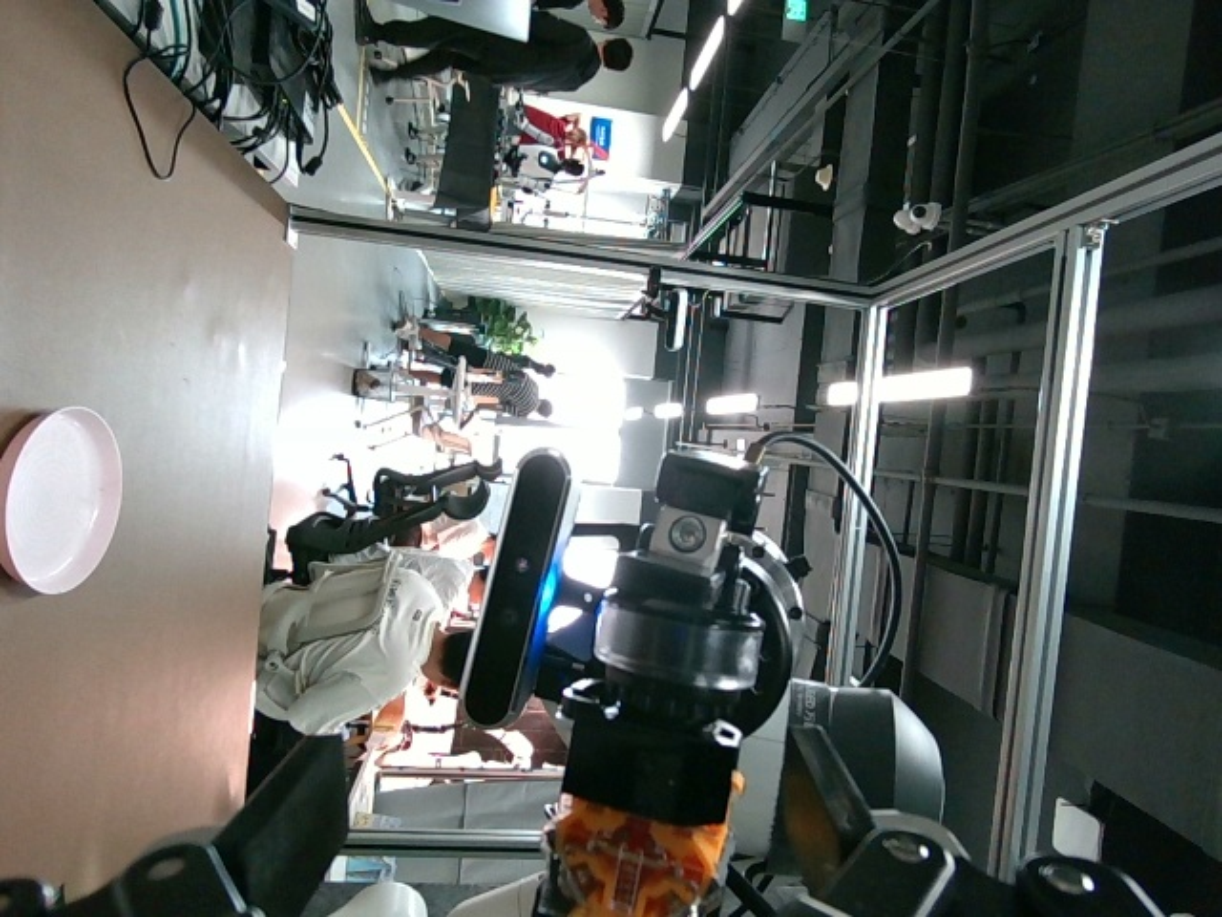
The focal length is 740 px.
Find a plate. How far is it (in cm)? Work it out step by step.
Pixel: (62, 469)
Endpoints: (61, 409), (61, 593)
Apparent size = 593 − 409 = 184 px
Physical size ≈ 18.8 cm
Distance = focal length × physical size / apparent size = 740 × 18.8 / 184 = 75.6 cm
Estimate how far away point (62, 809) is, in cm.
80.9
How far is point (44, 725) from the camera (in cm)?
76.3
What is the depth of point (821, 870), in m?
0.12
